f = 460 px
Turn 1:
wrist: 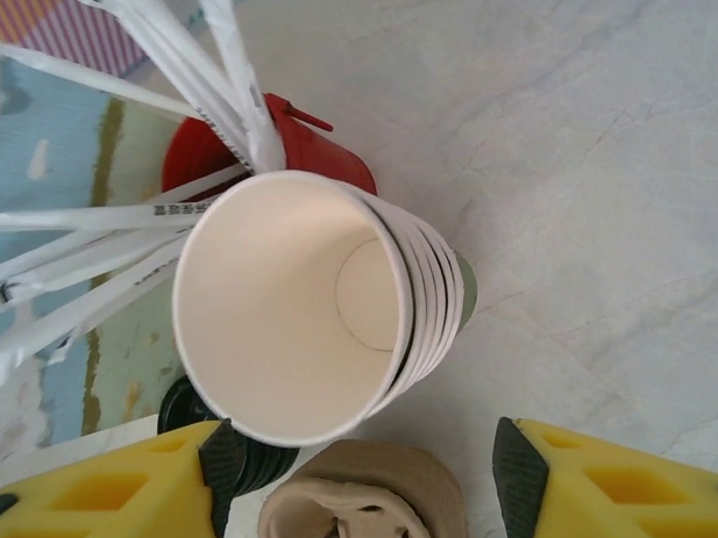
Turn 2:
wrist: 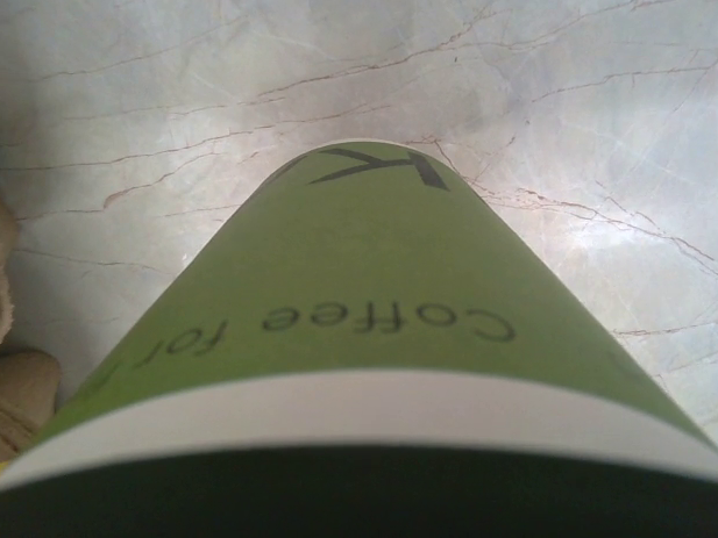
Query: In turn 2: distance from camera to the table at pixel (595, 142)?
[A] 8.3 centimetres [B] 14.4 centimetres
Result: B
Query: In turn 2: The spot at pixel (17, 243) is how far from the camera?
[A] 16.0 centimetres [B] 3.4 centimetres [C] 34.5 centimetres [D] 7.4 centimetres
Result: A
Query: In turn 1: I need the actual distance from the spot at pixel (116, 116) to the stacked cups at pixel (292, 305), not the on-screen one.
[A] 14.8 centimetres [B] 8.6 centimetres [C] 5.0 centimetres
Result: A
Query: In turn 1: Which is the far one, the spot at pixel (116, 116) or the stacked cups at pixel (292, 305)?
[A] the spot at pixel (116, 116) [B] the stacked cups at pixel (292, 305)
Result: A
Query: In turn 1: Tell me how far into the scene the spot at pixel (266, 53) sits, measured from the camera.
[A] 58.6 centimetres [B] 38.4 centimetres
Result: B
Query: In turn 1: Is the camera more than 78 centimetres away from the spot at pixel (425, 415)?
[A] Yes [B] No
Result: B
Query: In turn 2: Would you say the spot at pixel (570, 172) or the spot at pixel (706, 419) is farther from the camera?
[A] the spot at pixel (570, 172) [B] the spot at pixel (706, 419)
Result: B
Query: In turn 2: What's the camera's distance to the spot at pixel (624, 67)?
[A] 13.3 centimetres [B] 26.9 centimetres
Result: A
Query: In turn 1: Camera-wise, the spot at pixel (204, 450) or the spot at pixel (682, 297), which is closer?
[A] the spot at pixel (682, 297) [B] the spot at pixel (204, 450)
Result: B
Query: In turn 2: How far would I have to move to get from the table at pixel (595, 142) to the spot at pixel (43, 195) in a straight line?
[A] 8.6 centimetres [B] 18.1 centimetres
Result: B
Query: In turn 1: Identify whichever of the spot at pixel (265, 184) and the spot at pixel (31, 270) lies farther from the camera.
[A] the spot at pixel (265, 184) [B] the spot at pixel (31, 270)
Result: B
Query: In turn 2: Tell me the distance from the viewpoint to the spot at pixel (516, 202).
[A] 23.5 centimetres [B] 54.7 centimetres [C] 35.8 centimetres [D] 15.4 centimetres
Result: D
